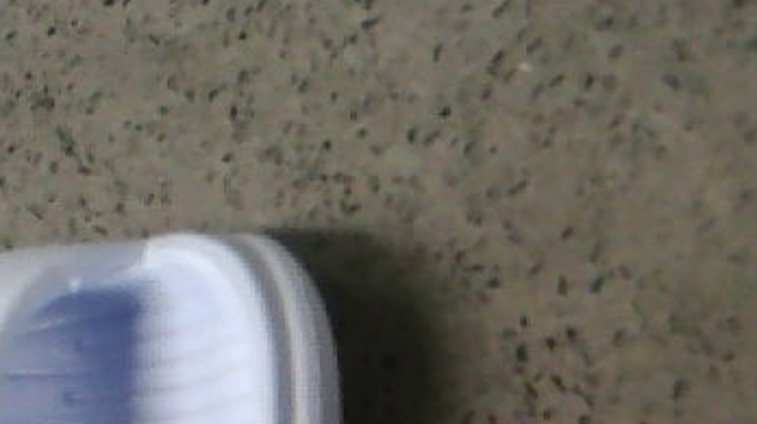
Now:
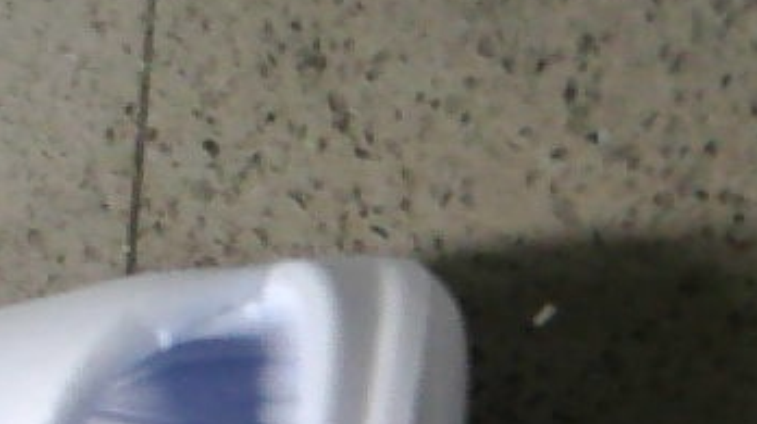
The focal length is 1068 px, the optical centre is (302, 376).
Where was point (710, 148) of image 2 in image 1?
[327, 144]
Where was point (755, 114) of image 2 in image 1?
[354, 117]
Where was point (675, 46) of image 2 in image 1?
[301, 74]
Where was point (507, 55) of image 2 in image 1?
[189, 88]
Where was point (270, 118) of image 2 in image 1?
[11, 149]
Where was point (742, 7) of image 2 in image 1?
[341, 44]
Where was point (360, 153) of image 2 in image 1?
[83, 170]
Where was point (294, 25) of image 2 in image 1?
[28, 75]
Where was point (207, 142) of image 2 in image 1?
out of view
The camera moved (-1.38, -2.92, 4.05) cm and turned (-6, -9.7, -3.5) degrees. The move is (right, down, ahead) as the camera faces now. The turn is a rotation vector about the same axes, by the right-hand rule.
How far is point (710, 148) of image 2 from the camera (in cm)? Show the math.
Same point in image 1: (327, 144)
Lens distortion: small
Corrected for the turn = (327, 144) rotated by (6, 9.7, 3.5) degrees = (532, 25)
Disparity in x = 532 - 710 = -178 px
Pixels from centre = 532 - 302 = 230 px
Depth = (focal length · move right - pixels from centre · move ahead) / disparity = (1068 · (-1.38) - 230 · 4.05) / (-178) = (-1473.84 - 931.5) / (-178) = -2405.34 / (-178) = 13.5 cm
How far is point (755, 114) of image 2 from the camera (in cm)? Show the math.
Same point in image 1: (354, 117)
Lens distortion: small
Corrected for the turn = (354, 117) rotated by (6, 9.7, 3.5) degrees = (564, -4)
Disparity in x = 564 - 755 = -191 px
Pixels from centre = 564 - 302 = 262 px
Depth = (focal length · move right - pixels from centre · move ahead) / disparity = (1068 · (-1.38) - 262 · 4.05) / (-191) = (-1473.84 - 1061.1) / (-191) = -2534.94 / (-191) = 13.3 cm
